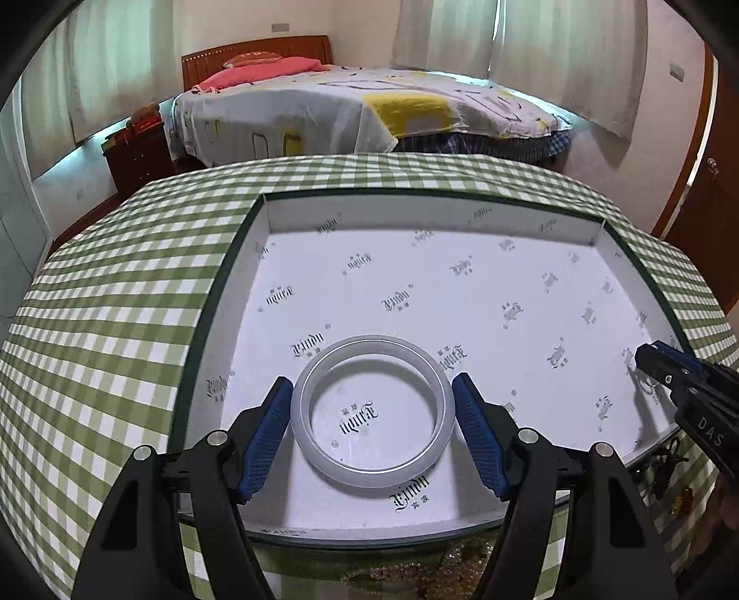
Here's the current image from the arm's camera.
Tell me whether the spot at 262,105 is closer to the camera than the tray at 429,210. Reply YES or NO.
NO
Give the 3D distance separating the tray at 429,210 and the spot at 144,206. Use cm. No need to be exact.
37 cm
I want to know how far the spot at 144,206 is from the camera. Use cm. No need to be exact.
28 cm
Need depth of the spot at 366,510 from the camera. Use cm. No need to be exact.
10 cm
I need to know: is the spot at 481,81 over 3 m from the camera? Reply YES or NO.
NO
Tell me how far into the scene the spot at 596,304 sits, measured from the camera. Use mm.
181 mm
